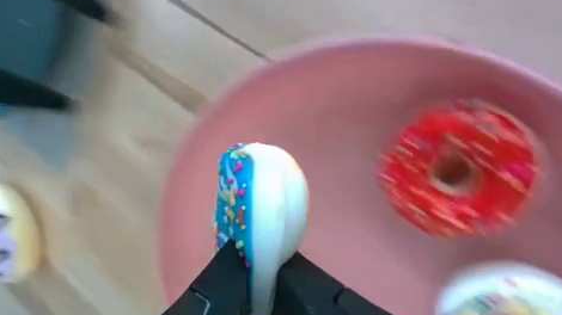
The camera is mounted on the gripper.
Across and up/down, how far is the tiny red sprinkled donut @ (x=462, y=171) from where the TCP is pointing, in centimeters?
The move is 7.5 cm to the right and 1.5 cm up.
What's the approach-axis offset to the tiny red sprinkled donut @ (x=462, y=171) from the fingertips, in centimeters?
3.8 cm or so.
Quick one: is the tiny pale donut @ (x=0, y=232) leftward of the tool tip?
Yes.
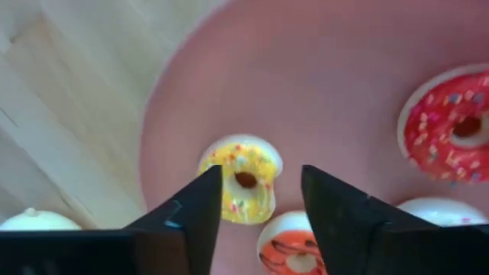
Across and up/down, how far is the tiny red sprinkled donut @ (x=444, y=118) from where the TCP is pointing, in centimeters?
The move is 7.2 cm to the right and 2.8 cm up.
What's the approach-axis offset to the pink plate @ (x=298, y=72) from the fingertips, in centimeters?
3.4 cm or so.
Quick one: is the pink plate leftward of the tool tip?
No.
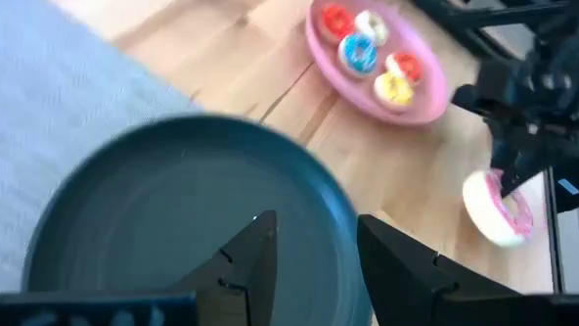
Across and up/down, how far is the round pink plate @ (x=430, y=100) from where the TCP is pointing, in centimeters?
The move is 15.6 cm to the right and 0.6 cm up.
What's the approach-axis offset to the round pink plate @ (x=430, y=100) from the fingertips, in centimeters?
29.5 cm or so.
Quick one: is the blue donut leftward of the tool tip?
No.
